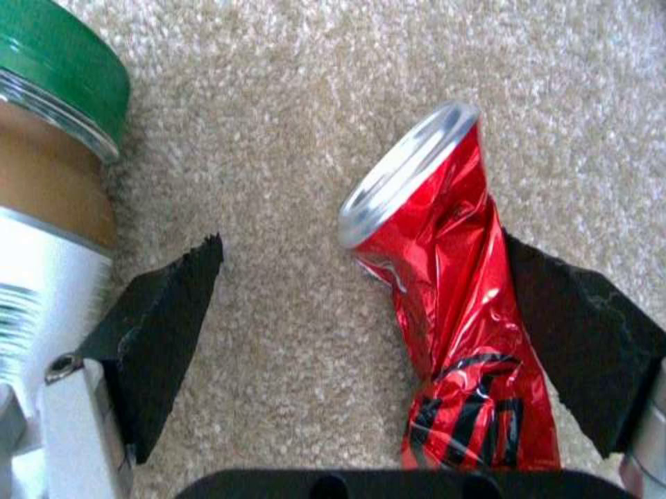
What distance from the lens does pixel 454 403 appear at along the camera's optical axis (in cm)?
11.2

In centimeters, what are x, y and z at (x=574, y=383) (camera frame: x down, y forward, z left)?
(2.6, 8.9, -6.4)

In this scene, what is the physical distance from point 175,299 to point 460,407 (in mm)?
92

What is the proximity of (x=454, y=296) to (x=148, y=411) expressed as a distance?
8.9 centimetres

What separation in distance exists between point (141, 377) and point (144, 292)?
1.8 centimetres

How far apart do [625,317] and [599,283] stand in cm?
1.1

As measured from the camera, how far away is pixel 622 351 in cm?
7.6

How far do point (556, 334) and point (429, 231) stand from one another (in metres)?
0.04

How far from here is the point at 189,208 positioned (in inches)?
5.62

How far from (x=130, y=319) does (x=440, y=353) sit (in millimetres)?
91

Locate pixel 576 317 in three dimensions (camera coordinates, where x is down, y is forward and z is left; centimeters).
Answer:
(1.3, 8.9, -6.4)

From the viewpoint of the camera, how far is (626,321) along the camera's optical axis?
0.08 metres

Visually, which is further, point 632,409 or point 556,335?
point 556,335

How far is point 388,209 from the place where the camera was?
11.5cm

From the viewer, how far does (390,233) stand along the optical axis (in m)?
0.12

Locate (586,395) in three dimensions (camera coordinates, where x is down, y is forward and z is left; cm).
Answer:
(2.8, 8.6, -6.5)

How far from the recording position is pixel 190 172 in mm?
140

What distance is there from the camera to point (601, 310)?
82 mm

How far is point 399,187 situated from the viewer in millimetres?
115

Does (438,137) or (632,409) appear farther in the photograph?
(438,137)
